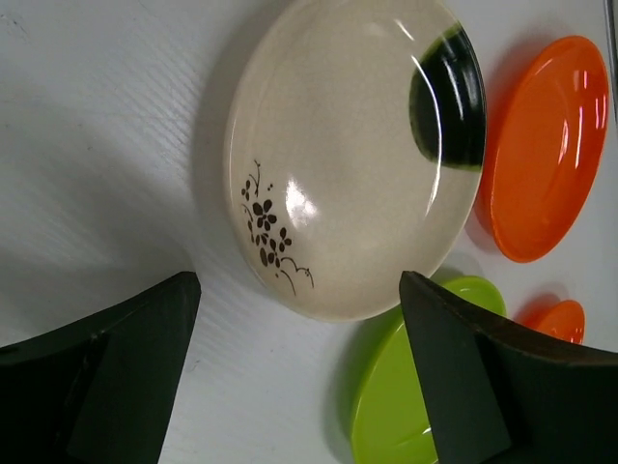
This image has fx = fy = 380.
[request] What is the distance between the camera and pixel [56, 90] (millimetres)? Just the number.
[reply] 111
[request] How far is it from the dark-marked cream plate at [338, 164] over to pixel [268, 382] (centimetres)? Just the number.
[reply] 11.2
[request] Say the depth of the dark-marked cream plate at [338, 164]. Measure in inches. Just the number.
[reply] 6.9
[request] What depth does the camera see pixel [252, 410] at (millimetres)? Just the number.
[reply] 187
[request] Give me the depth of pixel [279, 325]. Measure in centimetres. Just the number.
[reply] 18.2
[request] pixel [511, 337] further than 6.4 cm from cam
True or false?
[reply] true
